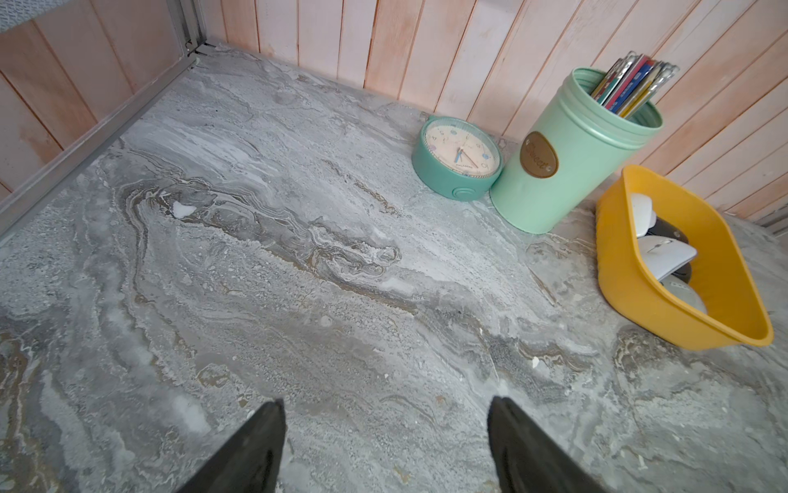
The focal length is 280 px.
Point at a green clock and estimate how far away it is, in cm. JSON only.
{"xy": [458, 160], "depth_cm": 36.4}
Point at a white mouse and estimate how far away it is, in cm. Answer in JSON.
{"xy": [666, 254], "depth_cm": 33.0}
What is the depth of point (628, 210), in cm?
34.0
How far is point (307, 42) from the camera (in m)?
0.45
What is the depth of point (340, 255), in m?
0.29
